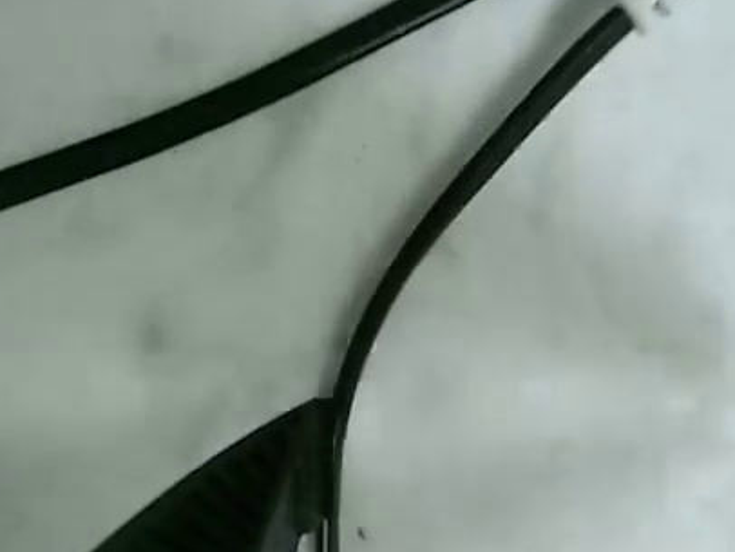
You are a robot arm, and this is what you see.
The distance between the lens and the spot at (15, 422) is 13 centimetres.
The camera is separated from the spot at (17, 440) by 14 centimetres.
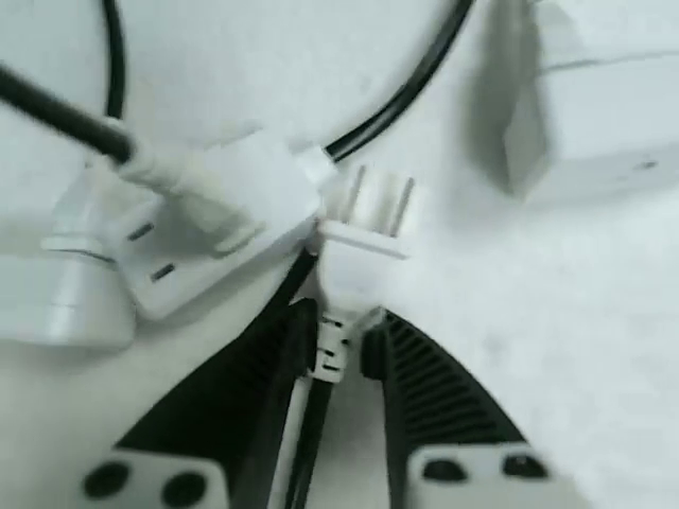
The distance between the lens and the spot at (213, 467) is 8 centimetres.
The camera is separated from the spot at (187, 25) by 14 centimetres.
